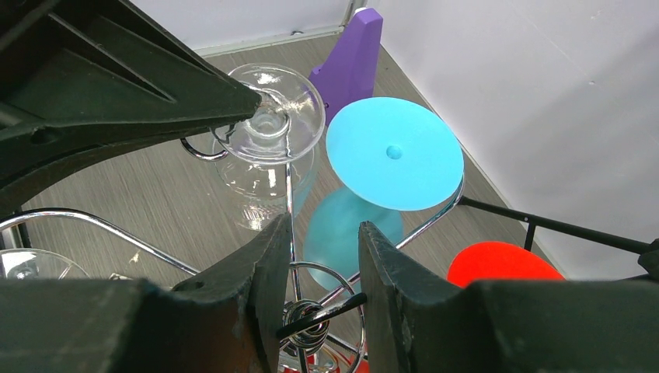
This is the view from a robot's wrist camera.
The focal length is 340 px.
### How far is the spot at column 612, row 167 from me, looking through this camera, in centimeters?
That's 50.0 cm.

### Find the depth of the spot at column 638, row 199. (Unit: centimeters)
I'd estimate 48.8 cm.

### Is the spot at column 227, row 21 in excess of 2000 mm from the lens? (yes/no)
No.

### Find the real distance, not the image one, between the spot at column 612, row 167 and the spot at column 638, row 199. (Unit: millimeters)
Looks like 56 mm.

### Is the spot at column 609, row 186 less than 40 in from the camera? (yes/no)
Yes.

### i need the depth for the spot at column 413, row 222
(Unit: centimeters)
Estimated at 57.1 cm.

